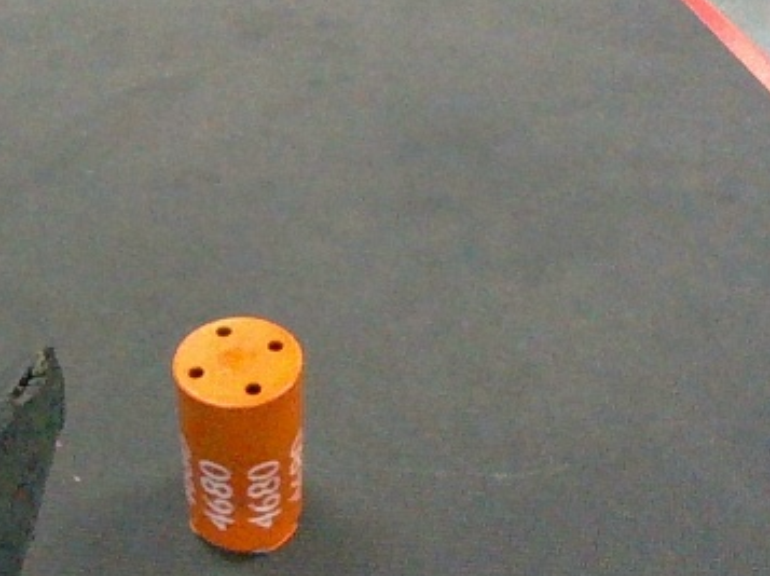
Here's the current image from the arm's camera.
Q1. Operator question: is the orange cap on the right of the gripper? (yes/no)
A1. no

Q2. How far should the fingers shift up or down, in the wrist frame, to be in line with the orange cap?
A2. In the eye-in-hand camera, the up/down gap between the gripper's aim and the orange cap is 5.8 inches down.

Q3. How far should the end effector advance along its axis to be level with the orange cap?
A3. The gripper's remaining advance to be level with the orange cap is 5.1 inches.

